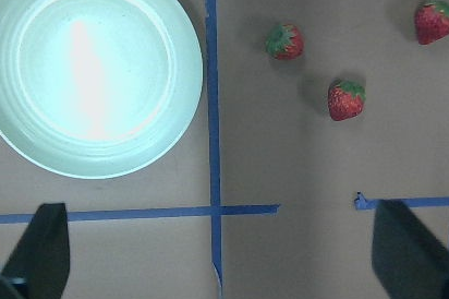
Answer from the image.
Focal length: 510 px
If a grasp were aimed at the exact centre of this view, on which side of the gripper would the small red strawberry at pixel (434, 19) be, right or left?
Right
Which way should the gripper move sideways to back away from the small red strawberry at pixel (434, 19), right or left, from the camera's view?
Left
Suppose a robot drags the plate at pixel (88, 67) a little to the left. Relative to the image, is that away from the centre or toward the centre?
Away from the centre
